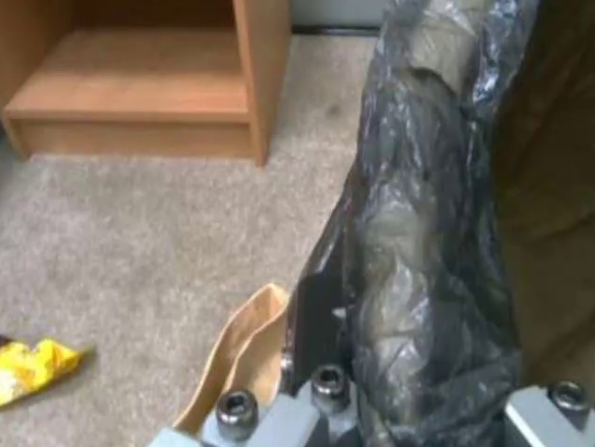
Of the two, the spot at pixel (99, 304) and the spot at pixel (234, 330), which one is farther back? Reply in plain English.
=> The spot at pixel (99, 304).
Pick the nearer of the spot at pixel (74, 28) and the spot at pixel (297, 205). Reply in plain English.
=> The spot at pixel (297, 205) is in front.
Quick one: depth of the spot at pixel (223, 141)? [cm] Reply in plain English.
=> I'd say 68.3 cm.
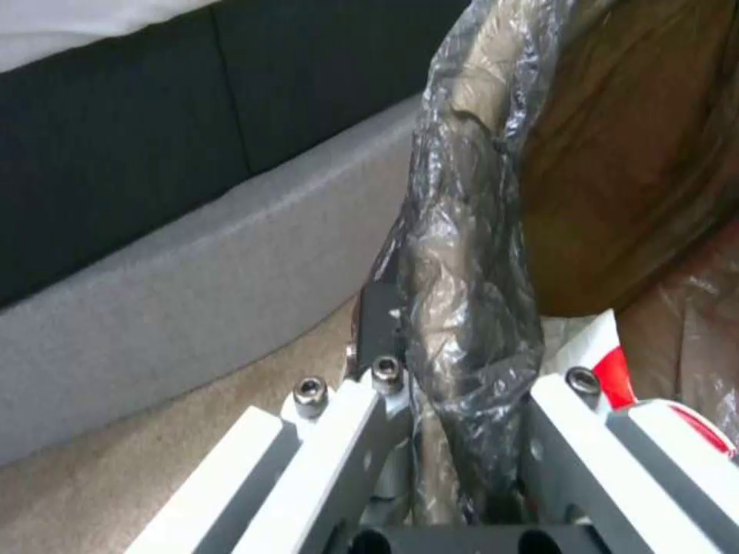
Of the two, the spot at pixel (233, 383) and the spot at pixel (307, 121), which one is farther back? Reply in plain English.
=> The spot at pixel (233, 383).
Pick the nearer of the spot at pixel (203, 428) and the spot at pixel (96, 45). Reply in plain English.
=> The spot at pixel (96, 45) is in front.
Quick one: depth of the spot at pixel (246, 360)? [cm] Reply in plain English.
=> I'd say 47.6 cm.
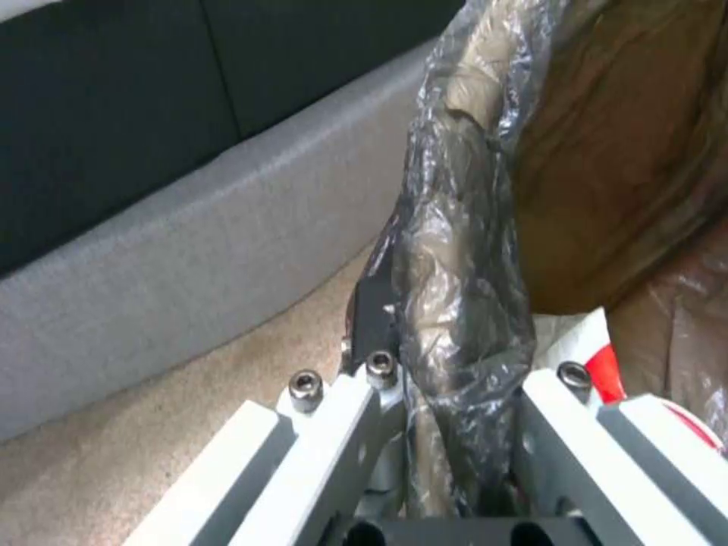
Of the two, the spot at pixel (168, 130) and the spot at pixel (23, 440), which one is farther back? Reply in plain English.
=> The spot at pixel (23, 440).
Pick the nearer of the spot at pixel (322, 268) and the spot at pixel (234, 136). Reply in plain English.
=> The spot at pixel (234, 136) is in front.
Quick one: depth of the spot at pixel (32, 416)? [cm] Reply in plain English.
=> I'd say 40.8 cm.
